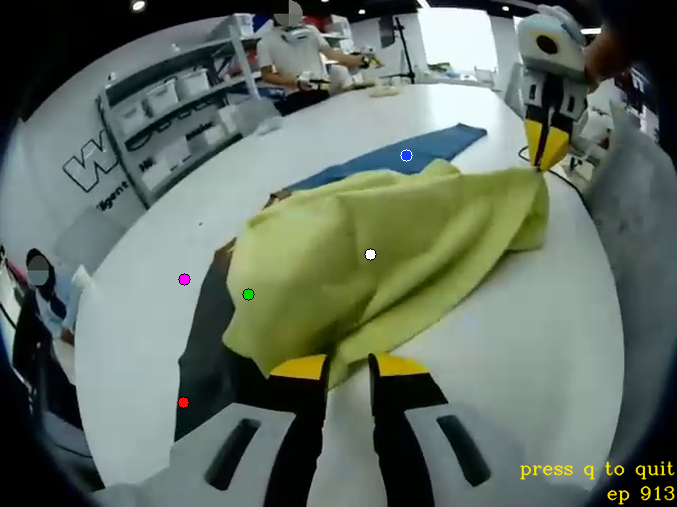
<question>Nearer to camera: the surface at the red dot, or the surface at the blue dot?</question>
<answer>surface at the red dot</answer>
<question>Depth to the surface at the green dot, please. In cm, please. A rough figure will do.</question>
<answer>11</answer>
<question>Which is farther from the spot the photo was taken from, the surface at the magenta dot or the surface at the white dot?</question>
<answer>surface at the magenta dot</answer>
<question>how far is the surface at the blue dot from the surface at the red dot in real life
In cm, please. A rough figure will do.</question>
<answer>42</answer>
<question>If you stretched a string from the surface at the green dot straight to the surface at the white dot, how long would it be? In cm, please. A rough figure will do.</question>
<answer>8</answer>
